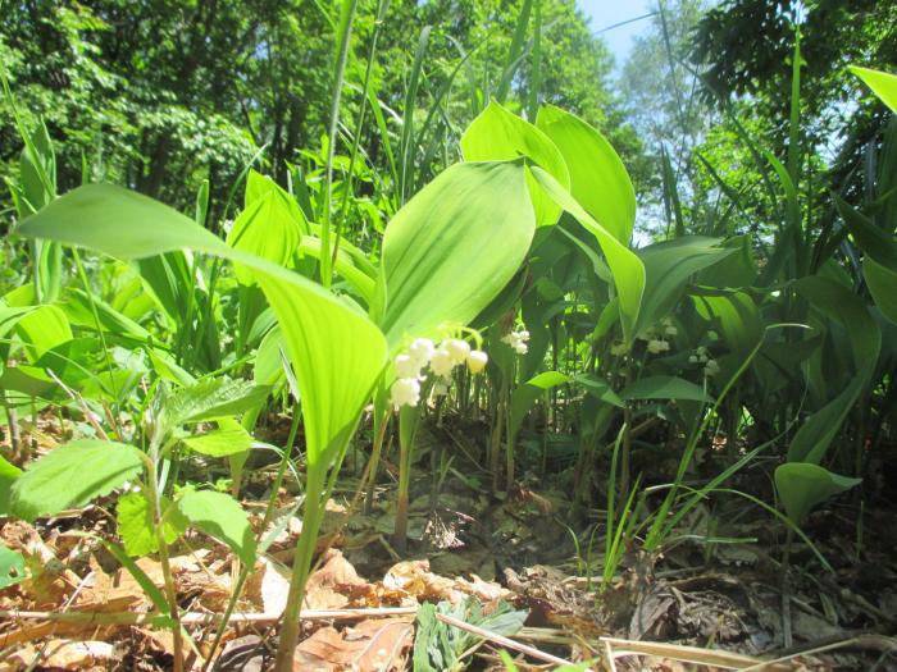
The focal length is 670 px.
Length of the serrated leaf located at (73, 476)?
~0.050 m
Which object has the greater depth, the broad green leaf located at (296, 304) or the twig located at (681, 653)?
the twig
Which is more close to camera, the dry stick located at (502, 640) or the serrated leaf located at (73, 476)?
the serrated leaf
